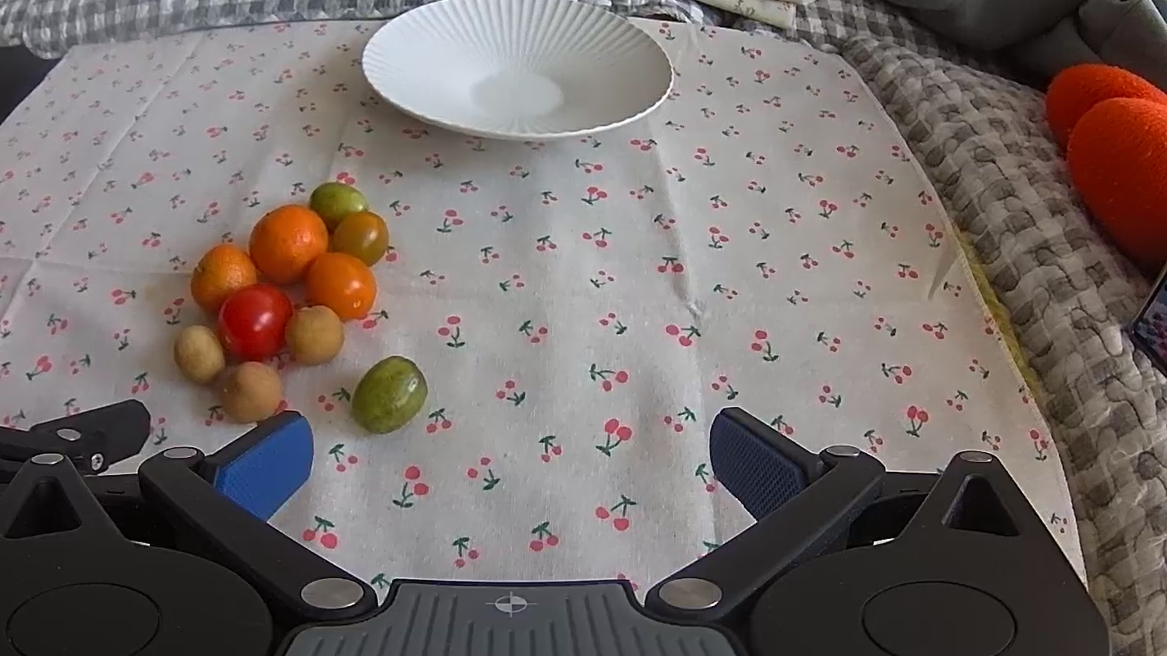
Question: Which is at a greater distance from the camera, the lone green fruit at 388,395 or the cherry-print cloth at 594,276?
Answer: cherry-print cloth

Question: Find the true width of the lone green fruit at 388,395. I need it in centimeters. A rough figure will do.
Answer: 4

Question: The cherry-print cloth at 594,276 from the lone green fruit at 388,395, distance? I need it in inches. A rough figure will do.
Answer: 5

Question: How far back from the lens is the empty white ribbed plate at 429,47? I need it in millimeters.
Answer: 448

